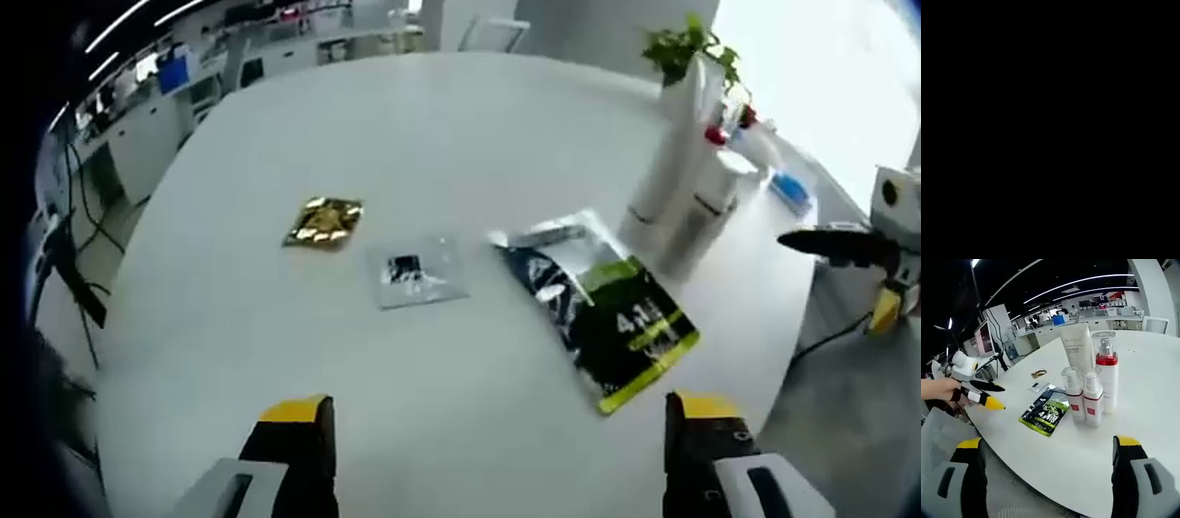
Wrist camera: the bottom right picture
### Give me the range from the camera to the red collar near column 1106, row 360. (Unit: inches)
About 6.4 inches.

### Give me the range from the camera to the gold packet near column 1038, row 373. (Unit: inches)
About 20.0 inches.

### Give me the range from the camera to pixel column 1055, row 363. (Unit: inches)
About 21.6 inches.

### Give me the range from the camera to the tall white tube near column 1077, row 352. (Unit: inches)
About 7.6 inches.

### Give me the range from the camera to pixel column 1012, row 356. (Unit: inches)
About 143.6 inches.

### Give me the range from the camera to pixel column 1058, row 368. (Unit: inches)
About 19.1 inches.

